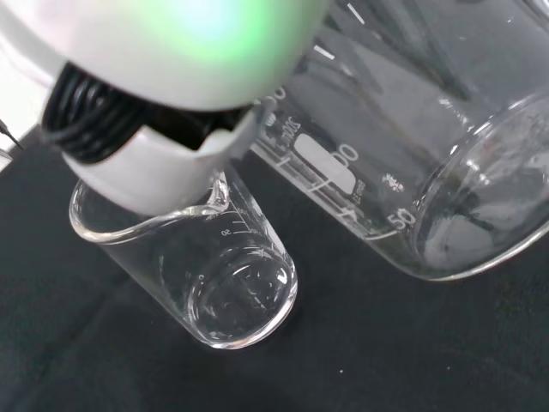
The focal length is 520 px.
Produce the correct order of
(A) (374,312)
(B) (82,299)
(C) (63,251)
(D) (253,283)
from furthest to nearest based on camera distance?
1. (C) (63,251)
2. (B) (82,299)
3. (D) (253,283)
4. (A) (374,312)

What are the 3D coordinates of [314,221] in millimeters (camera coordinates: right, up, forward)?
(21, -8, 291)

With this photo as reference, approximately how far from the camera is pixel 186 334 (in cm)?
27.2

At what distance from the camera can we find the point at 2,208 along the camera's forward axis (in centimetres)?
42.8

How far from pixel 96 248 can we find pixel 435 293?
221mm

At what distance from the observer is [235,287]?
0.887 feet

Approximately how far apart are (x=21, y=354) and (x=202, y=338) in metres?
0.124

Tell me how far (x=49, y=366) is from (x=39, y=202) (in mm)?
160

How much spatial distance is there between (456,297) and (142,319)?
0.166 metres

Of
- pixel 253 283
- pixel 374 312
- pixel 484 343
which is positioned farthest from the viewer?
pixel 253 283

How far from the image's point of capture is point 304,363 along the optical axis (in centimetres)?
23.7

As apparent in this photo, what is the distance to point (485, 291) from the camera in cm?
22.7

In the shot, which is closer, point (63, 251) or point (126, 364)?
point (126, 364)

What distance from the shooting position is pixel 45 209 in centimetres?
40.2

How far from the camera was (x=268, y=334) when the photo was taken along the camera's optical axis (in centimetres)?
25.3

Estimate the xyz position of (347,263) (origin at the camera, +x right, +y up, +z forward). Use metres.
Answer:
(0.036, -0.028, 0.264)

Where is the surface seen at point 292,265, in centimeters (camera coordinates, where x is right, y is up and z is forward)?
(0.8, -3.1, 27.3)

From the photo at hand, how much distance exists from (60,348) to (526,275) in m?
0.246

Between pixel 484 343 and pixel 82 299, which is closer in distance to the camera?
pixel 484 343

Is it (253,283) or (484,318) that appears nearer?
(484,318)

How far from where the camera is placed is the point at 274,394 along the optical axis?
0.232 metres

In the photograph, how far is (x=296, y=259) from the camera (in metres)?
0.278

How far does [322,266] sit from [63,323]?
0.160 meters
